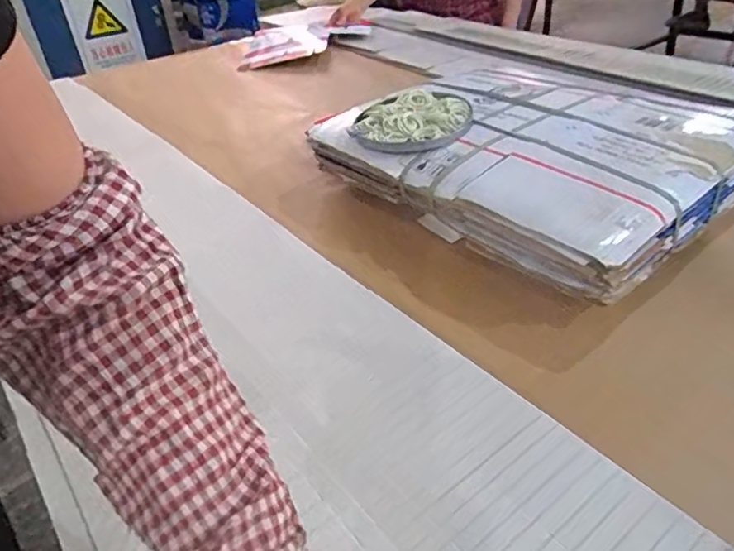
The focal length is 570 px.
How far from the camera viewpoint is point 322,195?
36.54 inches

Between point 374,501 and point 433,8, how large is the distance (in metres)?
1.735

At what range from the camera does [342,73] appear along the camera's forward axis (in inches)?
55.91

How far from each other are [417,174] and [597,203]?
0.222 m

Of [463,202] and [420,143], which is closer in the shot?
[463,202]

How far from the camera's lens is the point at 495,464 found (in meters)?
0.475

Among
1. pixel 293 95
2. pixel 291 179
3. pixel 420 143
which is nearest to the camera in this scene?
pixel 420 143

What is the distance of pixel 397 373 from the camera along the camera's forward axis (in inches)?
22.50

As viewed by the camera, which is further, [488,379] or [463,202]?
[463,202]

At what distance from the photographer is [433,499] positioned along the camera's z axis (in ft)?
1.483

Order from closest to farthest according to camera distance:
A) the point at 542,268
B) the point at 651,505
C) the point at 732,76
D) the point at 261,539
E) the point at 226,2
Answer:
the point at 261,539 → the point at 651,505 → the point at 542,268 → the point at 732,76 → the point at 226,2

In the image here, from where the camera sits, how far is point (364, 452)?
19.51 inches

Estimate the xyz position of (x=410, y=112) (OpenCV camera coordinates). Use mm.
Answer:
(61, -228, 795)

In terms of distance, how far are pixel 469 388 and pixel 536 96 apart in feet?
1.664

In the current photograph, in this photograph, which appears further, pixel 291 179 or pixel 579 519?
pixel 291 179

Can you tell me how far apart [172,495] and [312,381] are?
29.2 cm

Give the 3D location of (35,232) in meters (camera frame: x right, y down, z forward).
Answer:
(-0.160, -0.021, 0.280)

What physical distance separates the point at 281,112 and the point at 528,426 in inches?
36.31

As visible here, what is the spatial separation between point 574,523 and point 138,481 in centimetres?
31.2

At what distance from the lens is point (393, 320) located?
2.090ft

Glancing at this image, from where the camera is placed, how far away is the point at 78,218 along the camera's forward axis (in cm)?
28.3

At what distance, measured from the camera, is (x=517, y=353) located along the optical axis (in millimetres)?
585

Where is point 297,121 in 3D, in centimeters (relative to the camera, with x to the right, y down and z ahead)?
(-14.6, -32.8, 121.7)
